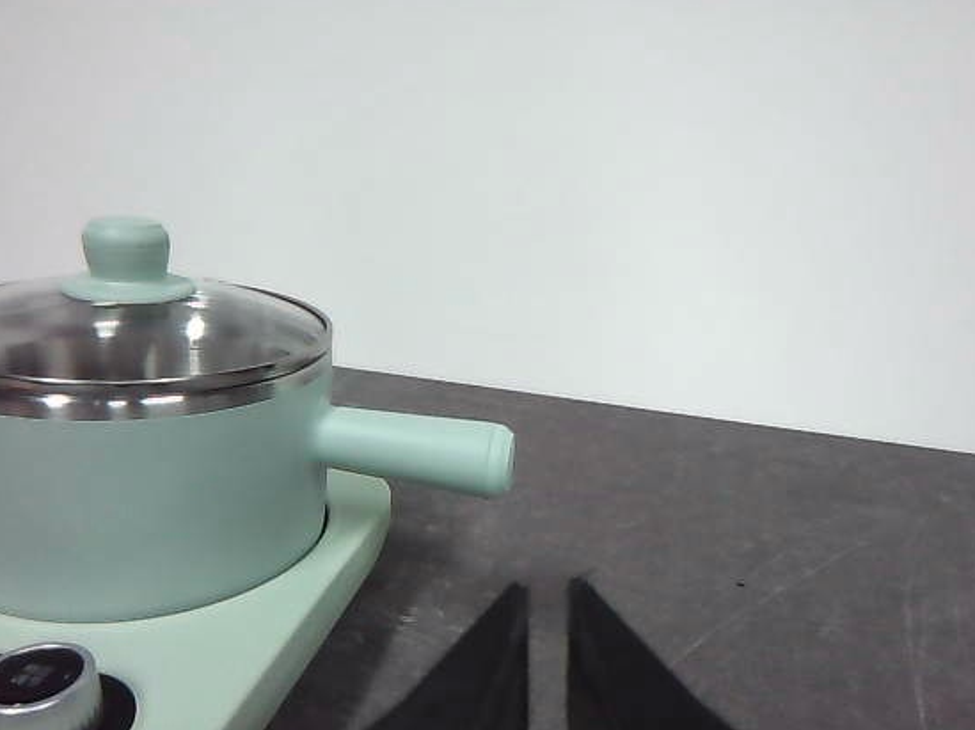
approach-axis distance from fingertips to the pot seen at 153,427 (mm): 151
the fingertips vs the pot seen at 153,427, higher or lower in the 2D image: lower
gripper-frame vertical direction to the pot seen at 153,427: down
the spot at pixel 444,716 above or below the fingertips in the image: below
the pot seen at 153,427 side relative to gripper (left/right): left
